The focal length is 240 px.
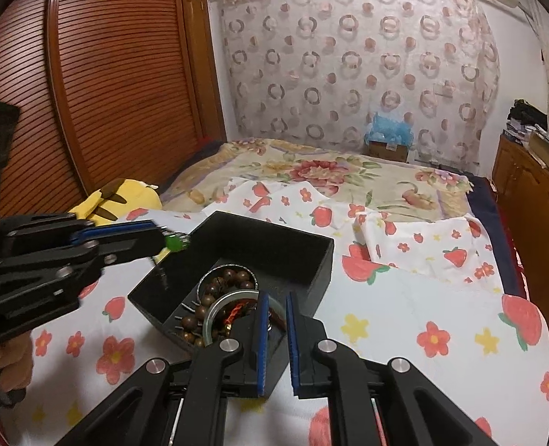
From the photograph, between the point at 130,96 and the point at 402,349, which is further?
the point at 130,96

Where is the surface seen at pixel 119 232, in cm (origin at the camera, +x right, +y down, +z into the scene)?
(-9.0, 0.4, 11.7)

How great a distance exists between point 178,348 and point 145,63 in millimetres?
1138

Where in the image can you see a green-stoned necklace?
(175, 243)

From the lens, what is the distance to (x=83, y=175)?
2.152ft

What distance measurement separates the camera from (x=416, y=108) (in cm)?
144.1

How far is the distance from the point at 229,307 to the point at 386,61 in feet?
6.403

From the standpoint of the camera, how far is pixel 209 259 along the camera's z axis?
24.7cm

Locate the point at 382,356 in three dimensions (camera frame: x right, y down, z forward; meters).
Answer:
(0.088, 0.106, 0.154)

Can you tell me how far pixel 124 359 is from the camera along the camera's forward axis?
168mm

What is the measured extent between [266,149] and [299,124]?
2.804 feet

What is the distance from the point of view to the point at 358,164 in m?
1.102

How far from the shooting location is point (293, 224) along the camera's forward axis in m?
0.711

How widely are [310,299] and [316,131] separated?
198.5cm

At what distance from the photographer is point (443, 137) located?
1.429 metres

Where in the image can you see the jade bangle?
(217, 306)

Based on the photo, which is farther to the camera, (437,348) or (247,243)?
(247,243)

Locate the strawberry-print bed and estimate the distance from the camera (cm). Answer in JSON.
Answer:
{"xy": [431, 309], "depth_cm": 17.9}

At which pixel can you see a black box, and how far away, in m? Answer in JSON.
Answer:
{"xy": [273, 246], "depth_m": 0.223}

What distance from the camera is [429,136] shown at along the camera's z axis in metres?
1.497

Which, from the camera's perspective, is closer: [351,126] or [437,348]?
[437,348]
